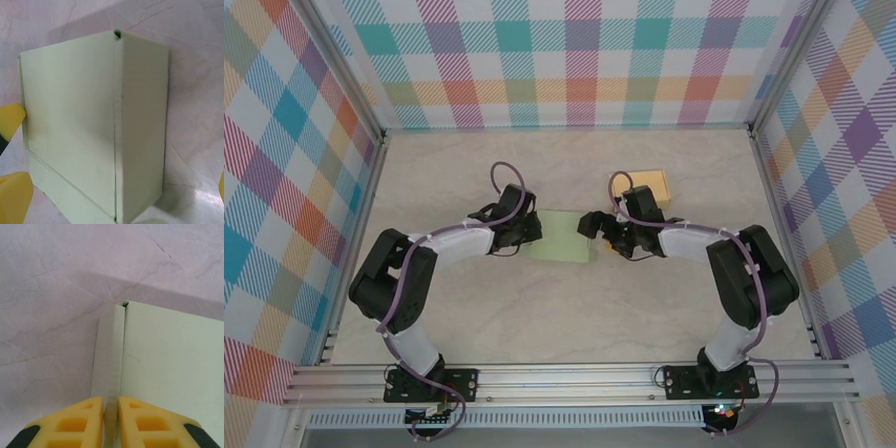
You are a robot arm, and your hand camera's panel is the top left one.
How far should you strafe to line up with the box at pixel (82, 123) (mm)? 26 left
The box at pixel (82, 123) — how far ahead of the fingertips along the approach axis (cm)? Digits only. 3.3
